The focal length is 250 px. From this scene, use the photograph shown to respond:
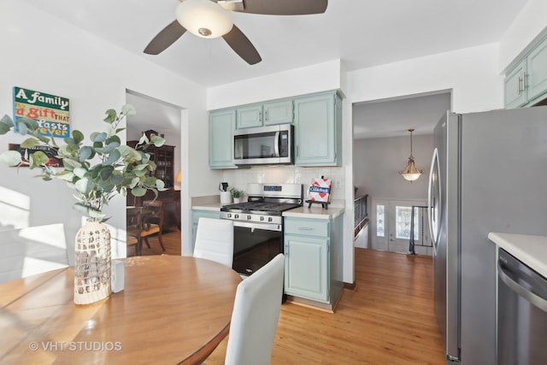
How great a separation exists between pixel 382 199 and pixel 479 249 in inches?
227

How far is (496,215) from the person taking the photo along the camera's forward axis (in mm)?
1471

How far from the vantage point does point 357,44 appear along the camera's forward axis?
2.25m

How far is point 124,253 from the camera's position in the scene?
2.25 m

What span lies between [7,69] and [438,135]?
3085 millimetres

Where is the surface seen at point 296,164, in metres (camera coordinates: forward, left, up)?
(2.75, -0.25, 0.20)

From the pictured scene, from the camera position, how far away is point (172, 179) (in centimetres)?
586

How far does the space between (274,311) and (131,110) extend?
1056mm

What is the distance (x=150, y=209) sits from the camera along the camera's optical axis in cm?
426

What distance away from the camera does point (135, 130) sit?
5.54 meters

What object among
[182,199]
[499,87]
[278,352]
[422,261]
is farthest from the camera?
[422,261]

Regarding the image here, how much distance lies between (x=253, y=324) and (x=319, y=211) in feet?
6.05

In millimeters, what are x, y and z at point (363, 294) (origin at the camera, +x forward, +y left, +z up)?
(2680, -980, -1217)

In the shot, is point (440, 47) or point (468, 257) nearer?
point (468, 257)

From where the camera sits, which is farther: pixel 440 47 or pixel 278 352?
pixel 440 47

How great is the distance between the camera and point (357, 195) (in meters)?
7.18

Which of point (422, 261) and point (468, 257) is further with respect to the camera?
point (422, 261)

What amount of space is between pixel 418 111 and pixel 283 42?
3.02 meters

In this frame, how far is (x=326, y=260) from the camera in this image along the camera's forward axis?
2.27 metres

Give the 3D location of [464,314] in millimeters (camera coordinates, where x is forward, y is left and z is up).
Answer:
(1532, -1187, -818)

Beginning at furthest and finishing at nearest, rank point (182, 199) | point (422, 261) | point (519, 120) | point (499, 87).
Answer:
point (422, 261) → point (182, 199) → point (499, 87) → point (519, 120)

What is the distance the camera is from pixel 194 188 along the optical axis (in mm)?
3094

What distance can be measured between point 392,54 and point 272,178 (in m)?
1.87
